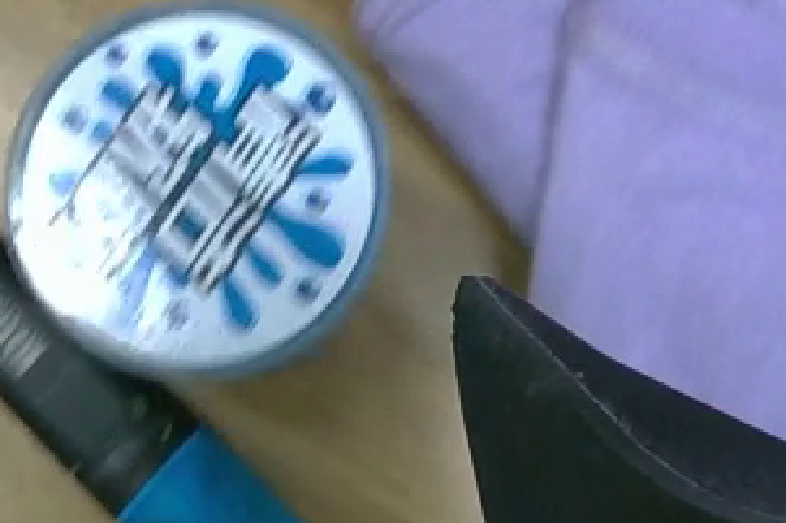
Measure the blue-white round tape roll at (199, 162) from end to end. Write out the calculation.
True size ≈ 6.2 cm
Endpoints: (9, 189), (386, 189)
Size in the image = 386 − 9 = 377 px
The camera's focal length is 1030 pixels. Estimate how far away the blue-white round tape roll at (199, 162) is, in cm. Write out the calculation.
Distance = focal length × true size ÷ size in the image = 1030 × 6.2 ÷ 377 = 16.9 cm
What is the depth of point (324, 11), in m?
0.245
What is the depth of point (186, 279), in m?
0.165
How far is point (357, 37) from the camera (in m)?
0.243
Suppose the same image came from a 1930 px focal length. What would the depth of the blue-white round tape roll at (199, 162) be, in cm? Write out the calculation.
Distance = focal length × true size ÷ size in the image = 1930 × 6.2 ÷ 377 = 31.7 cm
